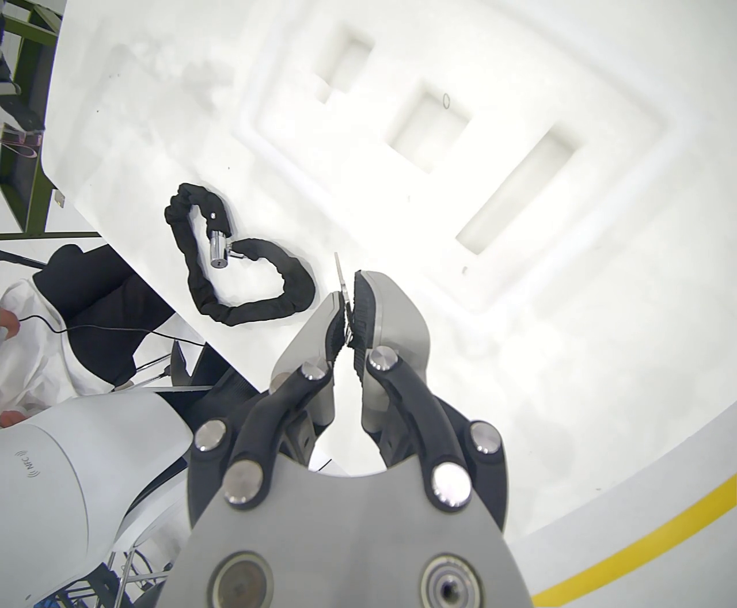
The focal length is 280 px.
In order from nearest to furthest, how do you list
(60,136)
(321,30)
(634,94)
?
(634,94) < (321,30) < (60,136)

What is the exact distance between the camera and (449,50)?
0.629 feet

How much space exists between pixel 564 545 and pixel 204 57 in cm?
69.0

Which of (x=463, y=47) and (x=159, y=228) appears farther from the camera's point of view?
(x=159, y=228)

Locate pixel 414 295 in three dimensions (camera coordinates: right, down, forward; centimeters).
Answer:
(5.7, 0.2, 27.6)

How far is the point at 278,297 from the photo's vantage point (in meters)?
0.321

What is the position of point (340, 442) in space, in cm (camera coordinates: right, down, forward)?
(-2.1, 19.4, 35.5)

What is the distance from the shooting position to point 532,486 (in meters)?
0.269

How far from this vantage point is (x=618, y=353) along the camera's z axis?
215 millimetres

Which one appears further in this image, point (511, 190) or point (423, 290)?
point (423, 290)

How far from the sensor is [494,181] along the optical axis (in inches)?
7.87

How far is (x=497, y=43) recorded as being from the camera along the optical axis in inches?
7.00

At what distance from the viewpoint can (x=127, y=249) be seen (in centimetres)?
43.9

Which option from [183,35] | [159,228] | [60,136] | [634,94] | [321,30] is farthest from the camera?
[60,136]

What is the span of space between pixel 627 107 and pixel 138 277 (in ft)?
3.015

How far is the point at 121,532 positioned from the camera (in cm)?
35.2

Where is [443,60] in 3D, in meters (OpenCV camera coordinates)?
(0.065, -0.173, 0.195)

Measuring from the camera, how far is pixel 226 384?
78.2cm

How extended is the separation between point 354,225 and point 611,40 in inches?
9.34

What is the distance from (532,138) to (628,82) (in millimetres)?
62

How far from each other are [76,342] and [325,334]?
904 mm

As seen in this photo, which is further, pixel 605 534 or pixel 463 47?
pixel 605 534

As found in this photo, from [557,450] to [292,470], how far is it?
30.5cm
